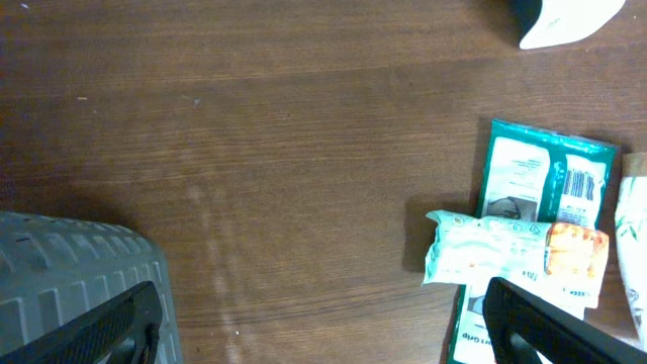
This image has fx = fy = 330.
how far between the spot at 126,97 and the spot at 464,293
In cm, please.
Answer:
Looks like 43.5 centimeters.
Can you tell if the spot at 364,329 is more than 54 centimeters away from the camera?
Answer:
No.
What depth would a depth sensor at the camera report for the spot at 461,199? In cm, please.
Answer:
The camera is 36.8 centimeters from the spot at 461,199.
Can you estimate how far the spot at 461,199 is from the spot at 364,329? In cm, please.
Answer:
I get 17.8 centimeters.
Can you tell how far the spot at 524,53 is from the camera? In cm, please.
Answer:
38.6 centimeters or so.
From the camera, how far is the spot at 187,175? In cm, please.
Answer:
I'd estimate 36.3 centimeters.
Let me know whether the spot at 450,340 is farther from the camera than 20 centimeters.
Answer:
Yes.
